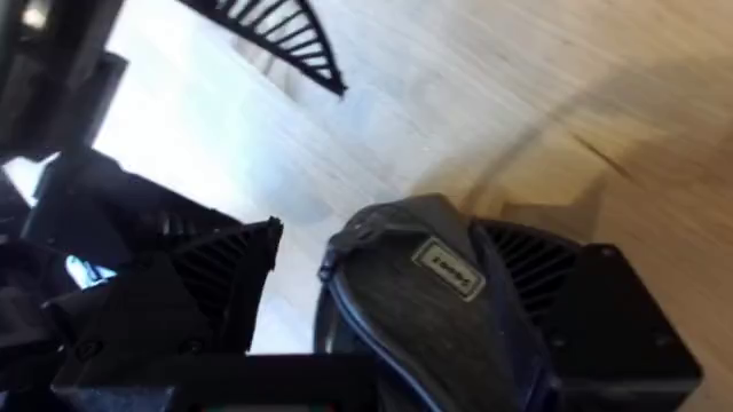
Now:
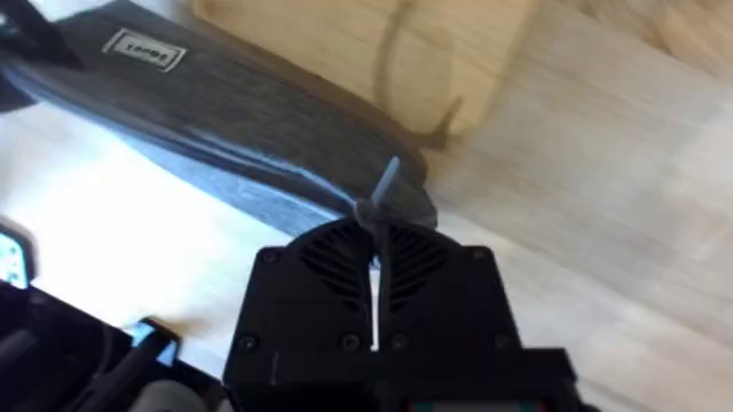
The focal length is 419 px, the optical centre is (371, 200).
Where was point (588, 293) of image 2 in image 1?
out of view
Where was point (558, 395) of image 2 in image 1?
on the gripper
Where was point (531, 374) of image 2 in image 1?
on the gripper
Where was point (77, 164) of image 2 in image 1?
[278, 324]
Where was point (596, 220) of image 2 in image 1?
out of view
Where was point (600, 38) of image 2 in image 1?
out of view
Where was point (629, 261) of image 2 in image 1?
out of view
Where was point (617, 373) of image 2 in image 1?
out of view
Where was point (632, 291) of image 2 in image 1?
out of view
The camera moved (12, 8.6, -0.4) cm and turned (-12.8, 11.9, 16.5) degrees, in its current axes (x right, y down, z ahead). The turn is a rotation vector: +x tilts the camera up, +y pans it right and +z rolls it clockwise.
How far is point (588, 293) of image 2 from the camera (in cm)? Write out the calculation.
In image 1: out of view, so can't triangulate
Estimated depth ≈ 28.3 cm
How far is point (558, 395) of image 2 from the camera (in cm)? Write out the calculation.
In image 1: it moves with the camera, so can't triangulate
Estimated depth ≈ 9.4 cm
